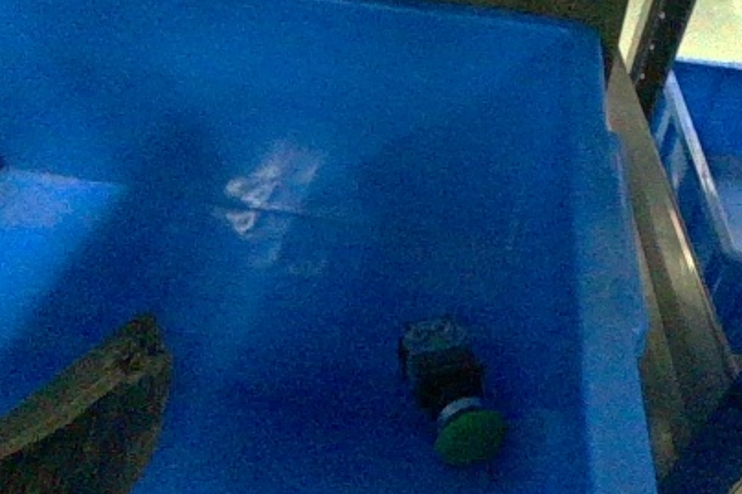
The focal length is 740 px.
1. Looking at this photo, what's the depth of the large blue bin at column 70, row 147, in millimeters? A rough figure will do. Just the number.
513
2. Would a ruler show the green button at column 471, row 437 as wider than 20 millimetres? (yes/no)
Yes.
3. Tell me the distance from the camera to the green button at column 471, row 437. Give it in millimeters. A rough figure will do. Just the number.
358
